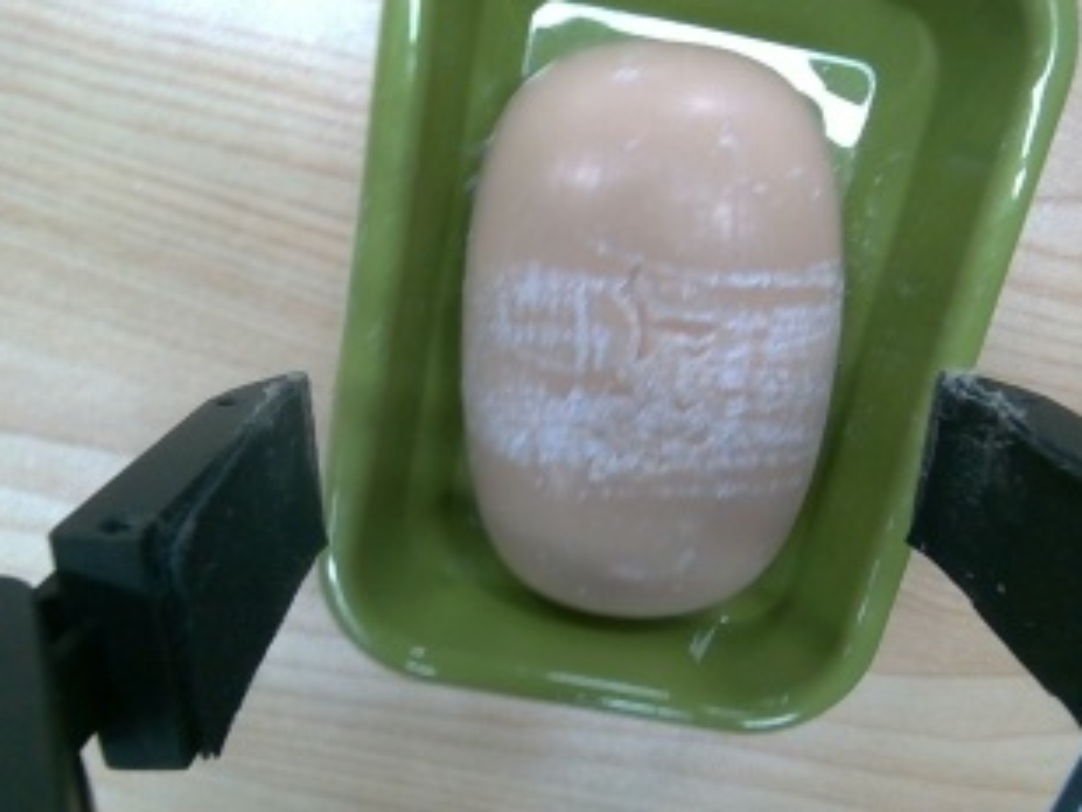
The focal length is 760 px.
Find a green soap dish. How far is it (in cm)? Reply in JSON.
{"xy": [926, 54], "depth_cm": 12.0}
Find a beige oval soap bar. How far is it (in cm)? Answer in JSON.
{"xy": [653, 278], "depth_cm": 9.0}
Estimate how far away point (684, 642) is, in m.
0.135
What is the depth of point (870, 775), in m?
0.174
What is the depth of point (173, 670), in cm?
6.5
